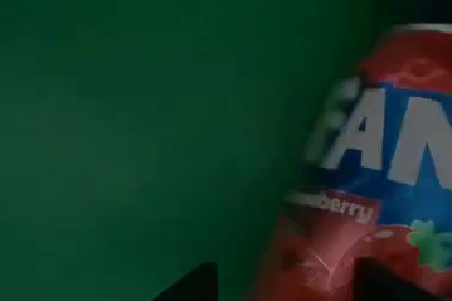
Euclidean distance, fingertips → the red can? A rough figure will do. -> 0.03 m.
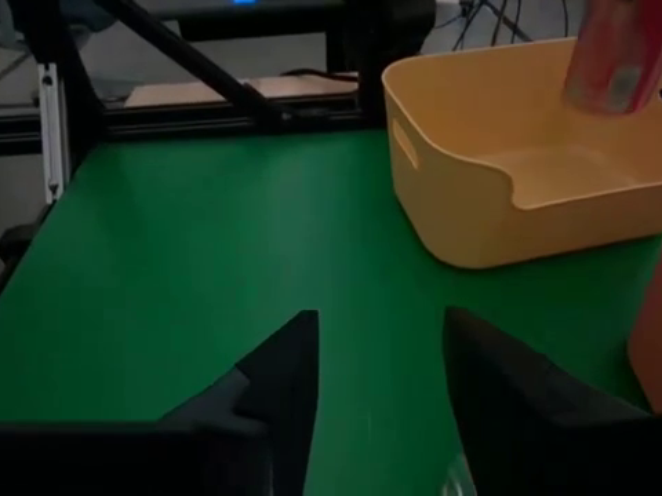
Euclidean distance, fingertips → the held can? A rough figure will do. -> 0.35 m.
